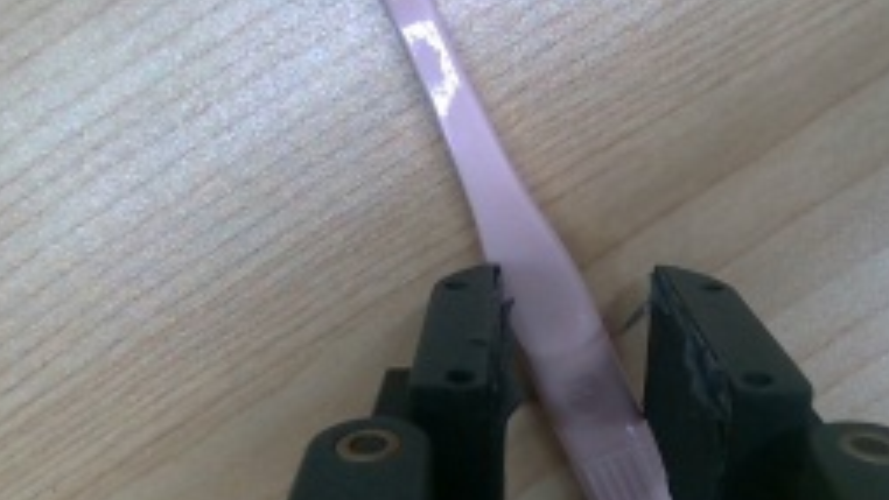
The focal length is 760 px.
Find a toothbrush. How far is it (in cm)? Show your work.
Pixel: (488, 187)
Edge pixels: (526, 356), (599, 323)
Span in pixels = √((599 − 526)² + (356 − 323)²) = 80 px
Real span ≈ 1.1 cm
Depth = focal length × real span ÷ span in pixels = 760 × 1.1 ÷ 80 = 10.5 cm
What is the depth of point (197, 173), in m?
0.10
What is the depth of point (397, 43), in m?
0.10
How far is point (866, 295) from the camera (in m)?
0.11
